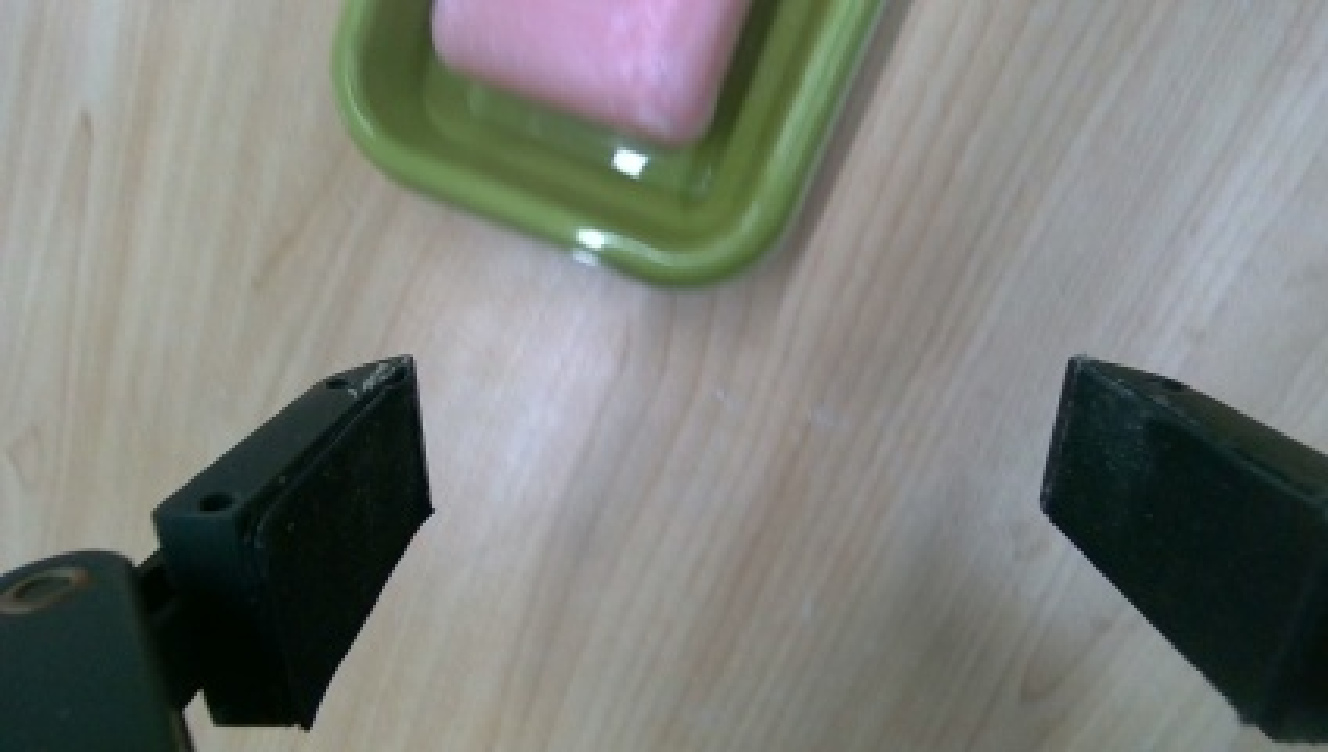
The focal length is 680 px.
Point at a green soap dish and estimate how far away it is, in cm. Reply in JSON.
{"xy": [671, 214], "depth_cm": 14.1}
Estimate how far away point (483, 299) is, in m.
0.17
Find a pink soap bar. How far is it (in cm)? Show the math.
Pixel: (621, 61)
Edges: (458, 72), (725, 72)
Size in pixels = 725 - 458 = 267 px
Real size ≈ 4.9 cm
Depth = focal length × real size / size in pixels = 680 × 4.9 / 267 = 12.5 cm
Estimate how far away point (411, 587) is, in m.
0.19
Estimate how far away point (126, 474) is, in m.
0.20
